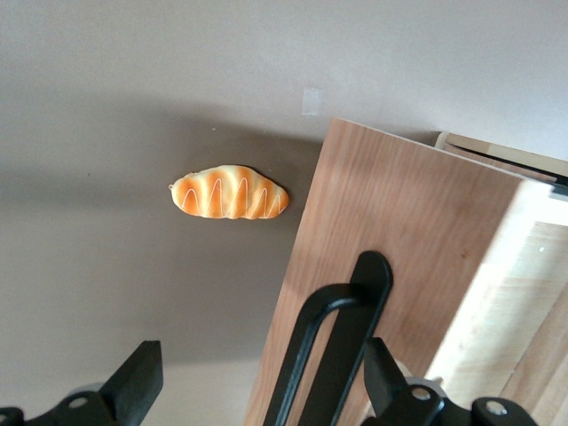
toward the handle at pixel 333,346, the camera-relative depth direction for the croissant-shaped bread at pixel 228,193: closer
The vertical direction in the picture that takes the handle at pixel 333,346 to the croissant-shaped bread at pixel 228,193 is up.
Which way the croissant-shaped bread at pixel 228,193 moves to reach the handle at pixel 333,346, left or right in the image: right.
